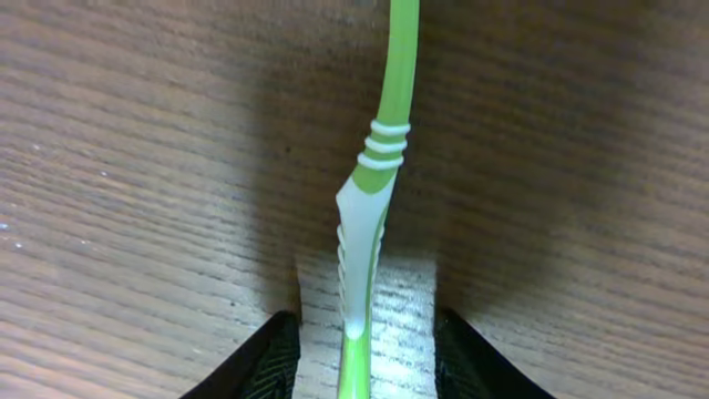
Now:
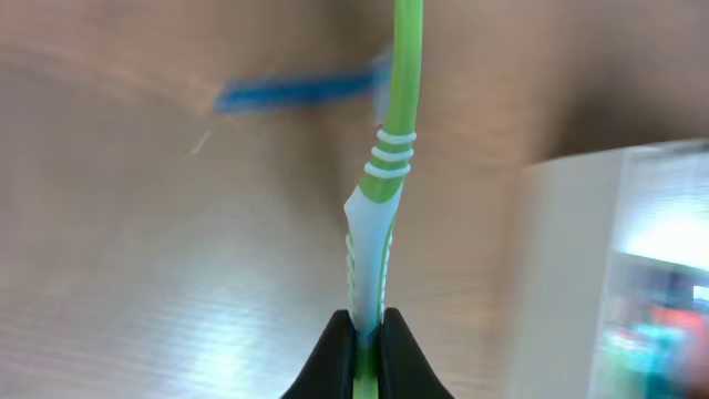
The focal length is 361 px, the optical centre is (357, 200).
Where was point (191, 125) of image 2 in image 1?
out of view
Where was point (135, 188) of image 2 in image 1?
out of view
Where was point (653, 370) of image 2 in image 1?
out of view
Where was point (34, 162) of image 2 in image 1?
out of view
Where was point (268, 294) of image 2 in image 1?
[402, 288]
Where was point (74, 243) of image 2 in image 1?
out of view
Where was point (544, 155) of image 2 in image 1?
out of view
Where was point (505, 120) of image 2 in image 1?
out of view
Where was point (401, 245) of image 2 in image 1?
out of view
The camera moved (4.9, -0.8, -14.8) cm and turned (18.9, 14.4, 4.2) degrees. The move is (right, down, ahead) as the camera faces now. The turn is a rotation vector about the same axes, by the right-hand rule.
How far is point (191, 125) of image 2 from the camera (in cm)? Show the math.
Match in image 1: out of view, so can't triangulate
Depth by eye ≈ 22.1 cm
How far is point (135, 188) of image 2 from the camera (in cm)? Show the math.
Match in image 1: out of view, so can't triangulate
Depth by eye ≈ 21.6 cm
